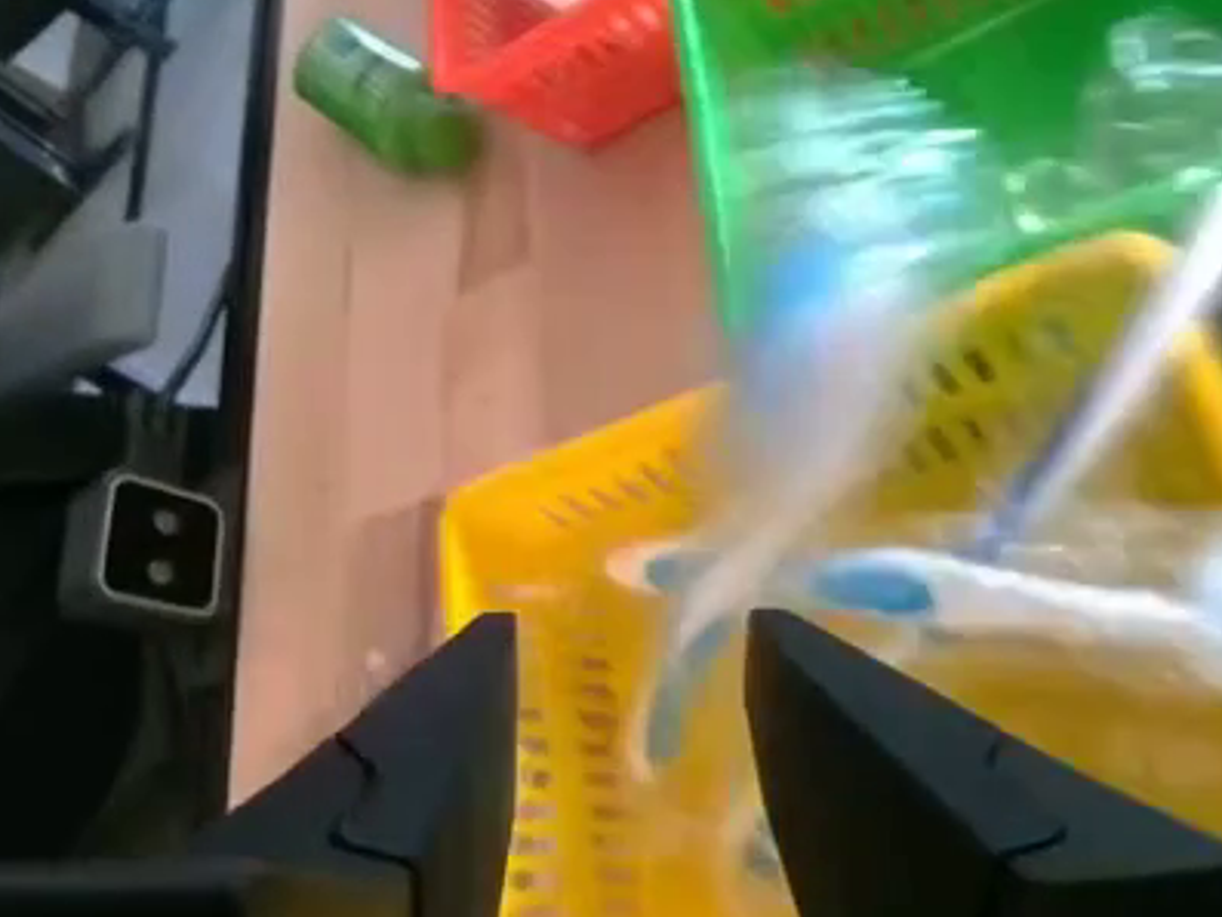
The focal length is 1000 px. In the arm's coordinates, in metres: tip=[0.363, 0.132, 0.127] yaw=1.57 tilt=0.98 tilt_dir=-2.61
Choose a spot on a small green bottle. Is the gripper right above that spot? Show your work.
Small green bottle: pixel (358, 78)
Spot straight below the gripper: (985, 777)
Gap right in the picture ≈ -0.166 m
Gap up in the picture ≈ 0.259 m
Picture right, in the arm's axes = (cos(yaw), sin(yaw)) = (cos(1.57), sin(1.57)) = (0.001, 1.000)
Picture up, in the arm's axes = (-sin(yaw), cos(yaw)) = (-1.000, 0.001)
Move = gap right * picture right + gap up * picture up = -0.166 * (0.001, 1.000) + 0.259 * (-1.000, 0.001) = (-0.259, -0.166) m
Target = tip + move = (0.363, 0.132) + (-0.259, -0.166) = (0.104, -0.034) m
Distance to move = sqrt((-0.259)^2 + (-0.166)^2) = 0.308 m
Lined up (within 0.02 m)? 0.308 >= 0.02, so no
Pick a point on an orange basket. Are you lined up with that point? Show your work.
Orange basket: pixel (570, 69)
Spot straight below the gripper: (985, 777)
Gap right in the picture ≈ -0.064 m
Gap up in the picture ≈ 0.192 m
Picture right, in the arm's axes = (cos(yaw), sin(yaw)) = (cos(1.57), sin(1.57)) = (0.001, 1.000)
Picture up, in the arm's axes = (-sin(yaw), cos(yaw)) = (-1.000, 0.001)
Move = gap right * picture right + gap up * picture up = -0.064 * (0.001, 1.000) + 0.192 * (-1.000, 0.001) = (-0.192, -0.064) m
Target = tip + move = (0.363, 0.132) + (-0.192, -0.064) = (0.171, 0.068) m
Distance to move = sqrt((-0.192)^2 + (-0.064)^2) = 0.202 m
Lined up (within 0.02 m)? 0.202 >= 0.02, so no
